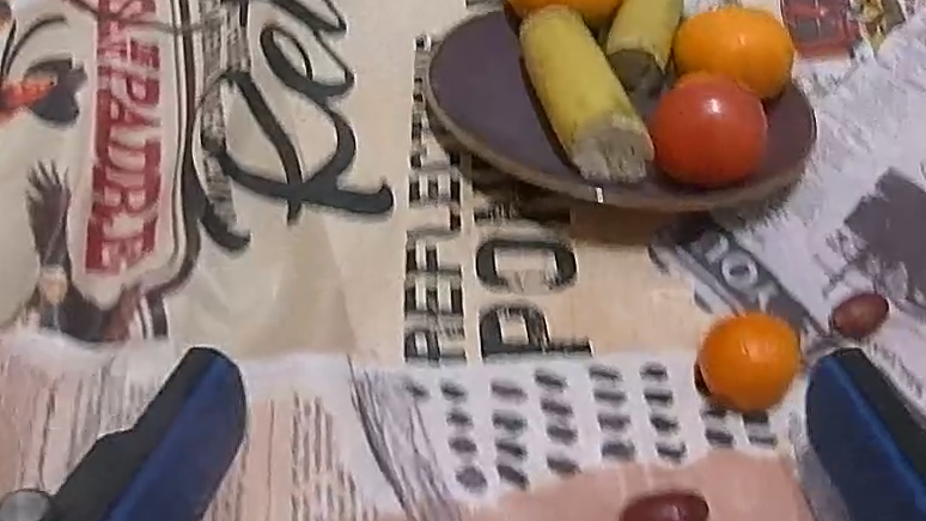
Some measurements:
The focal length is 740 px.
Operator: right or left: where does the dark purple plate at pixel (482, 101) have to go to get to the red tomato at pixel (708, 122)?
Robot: Right
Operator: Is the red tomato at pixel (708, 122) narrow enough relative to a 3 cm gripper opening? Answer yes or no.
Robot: No
